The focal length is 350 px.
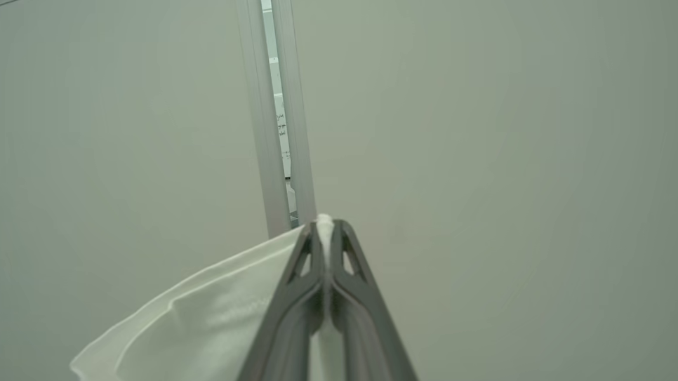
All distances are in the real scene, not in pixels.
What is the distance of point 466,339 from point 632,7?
0.53m

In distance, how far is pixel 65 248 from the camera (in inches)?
23.07

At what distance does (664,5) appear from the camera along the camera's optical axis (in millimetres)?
491

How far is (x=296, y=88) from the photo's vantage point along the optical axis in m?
0.54

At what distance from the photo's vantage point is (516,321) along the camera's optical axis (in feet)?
1.74

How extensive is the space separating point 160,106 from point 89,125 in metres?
0.14

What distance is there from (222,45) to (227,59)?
0.078 ft

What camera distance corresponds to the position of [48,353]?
0.59 metres

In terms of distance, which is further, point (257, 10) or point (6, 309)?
point (6, 309)

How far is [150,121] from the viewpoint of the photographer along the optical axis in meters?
0.56

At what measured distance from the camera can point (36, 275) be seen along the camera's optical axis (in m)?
0.59

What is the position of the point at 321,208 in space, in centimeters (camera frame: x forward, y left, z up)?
(55.1, 2.7, -2.8)

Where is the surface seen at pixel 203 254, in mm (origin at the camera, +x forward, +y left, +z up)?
(571, 229, -108)

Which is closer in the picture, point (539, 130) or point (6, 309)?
point (539, 130)

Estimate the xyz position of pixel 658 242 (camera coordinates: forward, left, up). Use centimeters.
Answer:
(50.8, -45.6, -7.4)

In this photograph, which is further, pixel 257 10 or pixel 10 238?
pixel 10 238

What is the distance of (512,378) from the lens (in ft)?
1.74

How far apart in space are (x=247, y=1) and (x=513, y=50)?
0.40m

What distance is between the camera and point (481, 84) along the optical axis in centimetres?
52.4

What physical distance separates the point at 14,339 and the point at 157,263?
351 millimetres

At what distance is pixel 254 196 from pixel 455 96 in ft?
1.13
